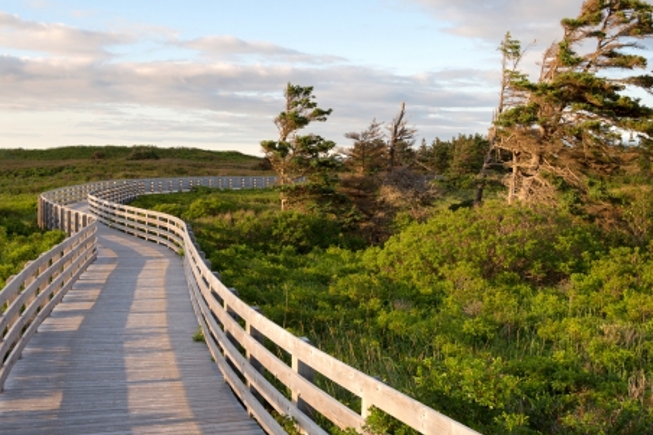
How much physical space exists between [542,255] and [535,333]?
8189 mm

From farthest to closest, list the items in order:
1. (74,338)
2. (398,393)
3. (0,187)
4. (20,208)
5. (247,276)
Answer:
(0,187), (20,208), (247,276), (74,338), (398,393)

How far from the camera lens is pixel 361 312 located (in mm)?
14504

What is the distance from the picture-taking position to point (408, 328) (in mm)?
12433

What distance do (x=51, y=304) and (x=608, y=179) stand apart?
2610cm

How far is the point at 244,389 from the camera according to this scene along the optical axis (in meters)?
7.62

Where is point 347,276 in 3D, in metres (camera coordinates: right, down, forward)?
(0.55, 1.57, 19.20)

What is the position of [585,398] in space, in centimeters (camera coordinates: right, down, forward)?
(304, 212, 860)

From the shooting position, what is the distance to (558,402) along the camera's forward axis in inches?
329

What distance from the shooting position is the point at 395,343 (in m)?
11.8

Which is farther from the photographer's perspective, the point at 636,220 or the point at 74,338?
the point at 636,220

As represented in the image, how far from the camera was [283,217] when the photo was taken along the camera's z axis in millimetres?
34618

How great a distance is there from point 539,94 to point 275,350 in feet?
74.2

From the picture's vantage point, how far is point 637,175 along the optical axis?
3420 cm

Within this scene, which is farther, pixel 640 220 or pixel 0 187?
pixel 0 187

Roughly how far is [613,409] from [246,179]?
2308 inches

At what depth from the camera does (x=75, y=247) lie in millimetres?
16294

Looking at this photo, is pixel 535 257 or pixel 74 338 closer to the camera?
pixel 74 338

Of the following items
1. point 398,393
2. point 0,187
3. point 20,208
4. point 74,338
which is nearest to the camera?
point 398,393

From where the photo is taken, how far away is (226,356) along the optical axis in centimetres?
907

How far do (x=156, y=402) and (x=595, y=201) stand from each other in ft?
84.0

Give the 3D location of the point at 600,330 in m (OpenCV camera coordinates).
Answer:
(4.94, 2.04, 13.28)

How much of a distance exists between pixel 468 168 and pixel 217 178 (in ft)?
77.4
